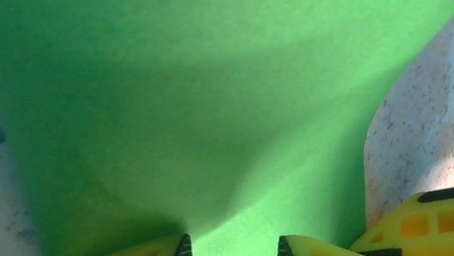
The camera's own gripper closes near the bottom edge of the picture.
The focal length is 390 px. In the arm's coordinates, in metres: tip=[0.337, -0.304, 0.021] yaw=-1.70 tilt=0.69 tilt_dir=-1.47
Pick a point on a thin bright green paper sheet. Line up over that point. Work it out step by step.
Thin bright green paper sheet: pixel (196, 39)
Going straight down, the gripper lands at: (216, 238)
Gap right in the image ~ -0.008 m
Gap up in the image ~ 0.051 m
Image right, in the arm's axes = (cos(yaw), sin(yaw)) = (cos(-1.70), sin(-1.70)) = (-0.129, -0.992)
Image up, in the arm's axes = (-sin(yaw), cos(yaw)) = (0.992, -0.129)
Move = gap right * image right + gap up * image up = -0.008 * (-0.129, -0.992) + 0.051 * (0.992, -0.129) = (0.052, 0.001) m
Target = tip + move = (0.337, -0.304) + (0.052, 0.001) = (0.389, -0.303) m
Distance to move = sqrt(0.052**2 + 0.001**2) = 0.052 m
Lined up to begin with (within 0.02 m)? 0.052 >= 0.02, so no
